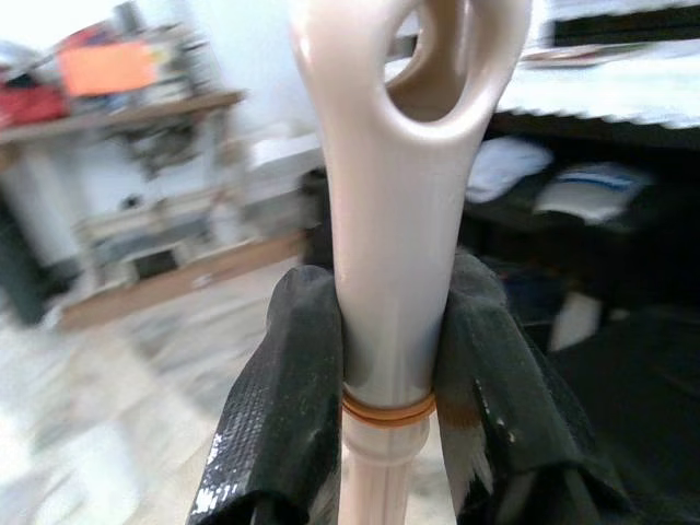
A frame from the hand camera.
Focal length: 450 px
(1) I want to know how far the spot at 365,404 is from the spot at 430,403. I need it in inches.
Solution: 0.5 inches
(2) How far into the scene is the spot at 664,354, counting from the camera, in inches?
Solution: 35.1 inches
(3) I'm trying to figure out how much farther back the spot at 42,487 is than the spot at 650,86. Any idea, in inches?
Solution: 6.6 inches
(4) Has the spot at 469,135 got more than 2 inches of space between it and the camera? Return a boolean.
Solution: true
(5) How much distance separates the camera from the spot at 643,81, in inches?
Solution: 34.2 inches
(6) Less than 6.6 inches from the camera: is that where the spot at 365,404 is? Return a boolean.
Solution: true
(7) What's the camera depth reading for the spot at 430,403, in inches?
Solution: 3.7 inches
